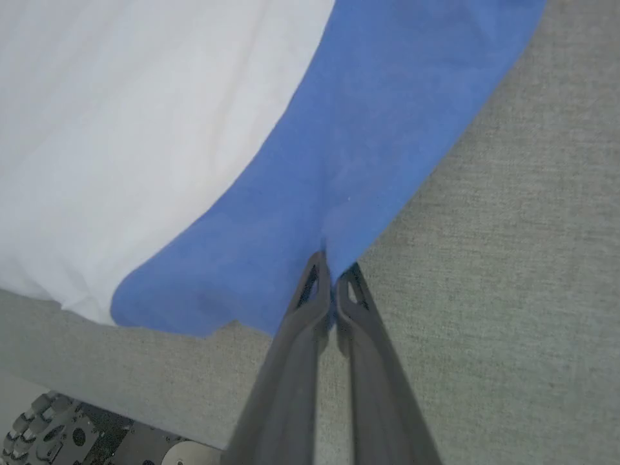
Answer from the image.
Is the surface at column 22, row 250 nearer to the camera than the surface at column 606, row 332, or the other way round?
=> surface at column 606, row 332
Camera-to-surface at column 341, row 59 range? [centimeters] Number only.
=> 13.4
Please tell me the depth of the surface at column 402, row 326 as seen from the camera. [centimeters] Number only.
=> 11.8
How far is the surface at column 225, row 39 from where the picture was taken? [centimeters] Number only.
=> 15.1
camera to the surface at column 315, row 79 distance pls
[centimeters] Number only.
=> 13.8
